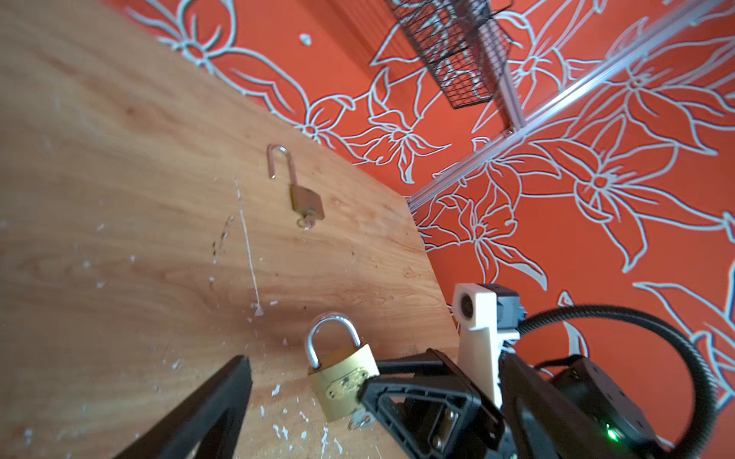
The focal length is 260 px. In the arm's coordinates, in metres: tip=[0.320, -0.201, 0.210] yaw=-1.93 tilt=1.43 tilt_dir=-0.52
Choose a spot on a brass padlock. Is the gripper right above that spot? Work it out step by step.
Brass padlock: at (304, 198)
Going straight down, the gripper lands: below the picture
Offset right in the picture ≈ 0.033 m
Offset up in the picture ≈ 0.310 m
Picture right, in the arm's axes = (cos(yaw), sin(yaw)) = (cos(-1.93), sin(-1.93)) = (-0.352, -0.936)
Picture up, in the arm's axes = (-sin(yaw), cos(yaw)) = (0.936, -0.352)
Move = offset right × picture right + offset up × picture up = 0.033 × (-0.352, -0.936) + 0.310 × (0.936, -0.352) = (0.279, -0.140) m
Goal = tip + move = (0.320, -0.201) + (0.279, -0.140) = (0.599, -0.341) m
Distance to move = √(0.279² + (-0.140)²) = 0.312 m
Lined up (within 0.02 m)? 0.312 ≥ 0.02, so no
